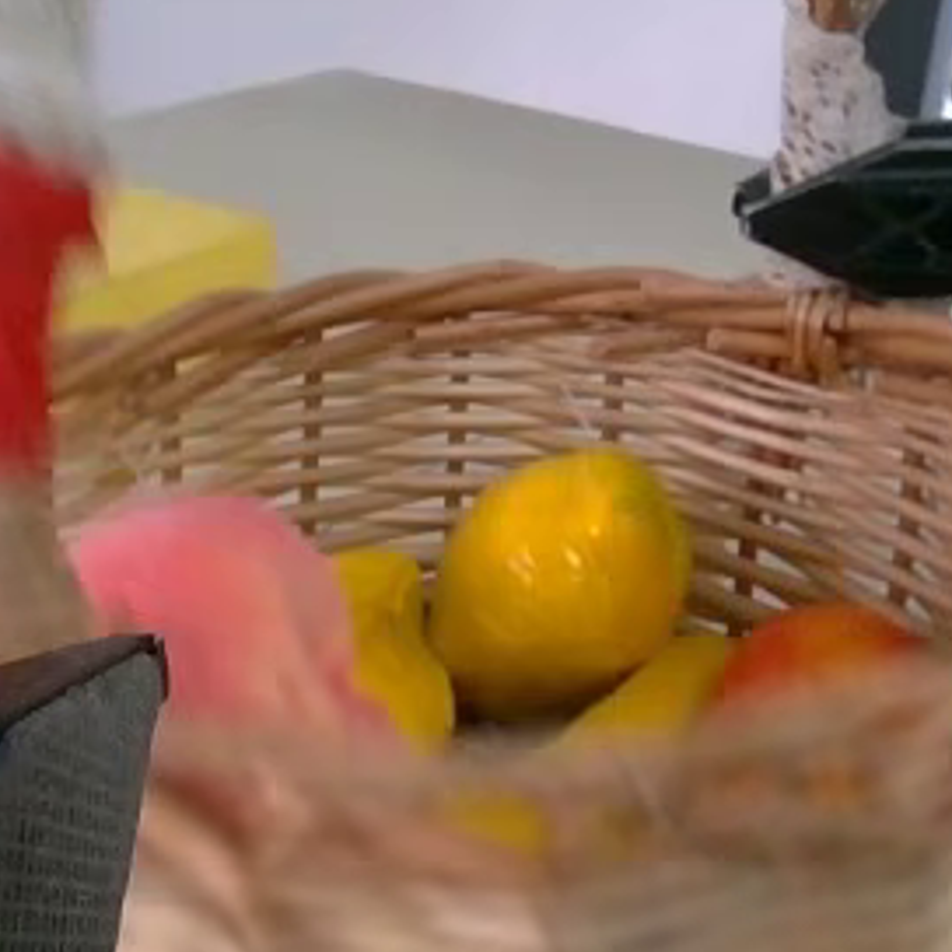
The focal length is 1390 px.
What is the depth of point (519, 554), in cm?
27.3
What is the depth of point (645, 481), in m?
0.281
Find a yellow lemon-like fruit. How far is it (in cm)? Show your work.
Pixel: (558, 596)
Opposite edges: (439, 650), (678, 511)
Size in the image = sqrt((678 - 439)^2 + (650 - 511)^2) = 276 px
Real size ≈ 5.6 cm
Depth = focal length * real size / size in the image = 1390 * 5.6 / 276 = 28.2 cm
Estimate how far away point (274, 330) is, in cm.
30.4
